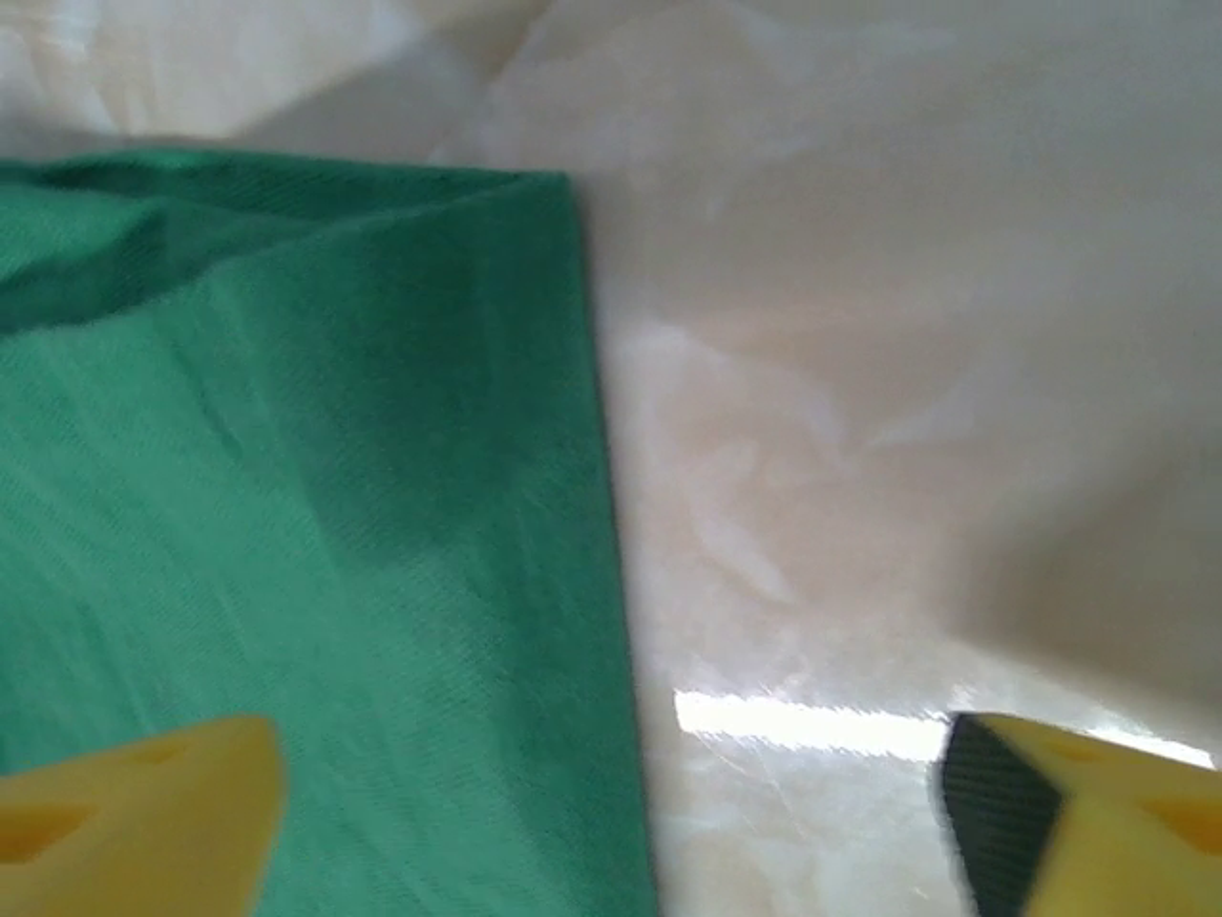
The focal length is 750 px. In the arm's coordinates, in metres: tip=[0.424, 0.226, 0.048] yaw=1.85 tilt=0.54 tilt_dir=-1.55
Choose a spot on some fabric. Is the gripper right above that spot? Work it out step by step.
Fabric: at (306, 554)
Spot straight below the gripper: (725, 621)
Gap right in the image ≈ -0.075 m
Gap up in the image ≈ 0.004 m
Image right, in the arm's axes = (cos(yaw), sin(yaw)) = (cos(1.85), sin(1.85)) = (-0.276, 0.961)
Image up, in the arm's axes = (-sin(yaw), cos(yaw)) = (-0.961, -0.276)
Move = gap right × image right + gap up × image up = -0.075 × (-0.276, 0.961) + 0.004 × (-0.961, -0.276) = (0.017, -0.073) m
New position = tip + move = (0.424, 0.226) + (0.017, -0.073) = (0.441, 0.153) m
Distance to move = √(0.017² + (-0.073)²) = 0.075 m
Lined up (within 0.02 m)? 0.075 ≥ 0.02, so no
